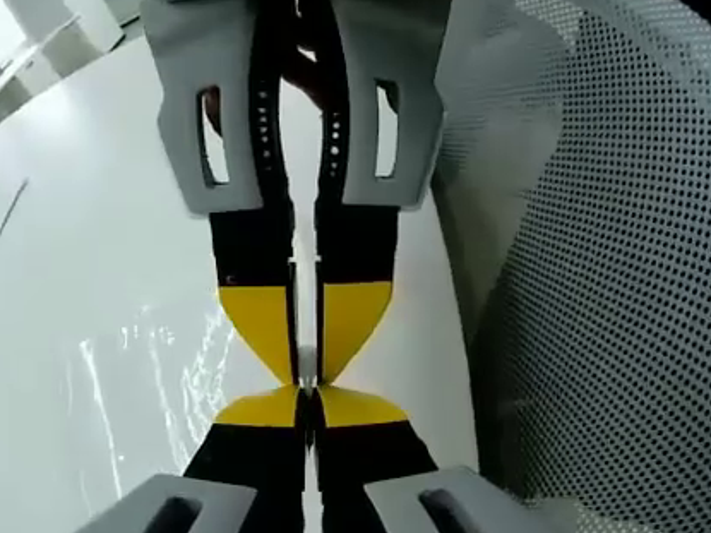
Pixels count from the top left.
(1) Which is closer: point (223, 96), point (418, 381)?
a) point (223, 96)
b) point (418, 381)
Solution: a) point (223, 96)
(2) How far back from the lens is point (187, 434)?
a) 19.0cm
b) 38.7cm
Solution: a) 19.0cm
(3) Camera distance of point (417, 395)?
a) 18.4cm
b) 29.5cm
Solution: a) 18.4cm
(4) How far back from the lens is point (204, 41)?
a) 14.2cm
b) 7.4cm
c) 3.9cm
Solution: b) 7.4cm
(5) Pick the nearer of point (465, 360) and point (45, 134).
a) point (465, 360)
b) point (45, 134)
Solution: a) point (465, 360)
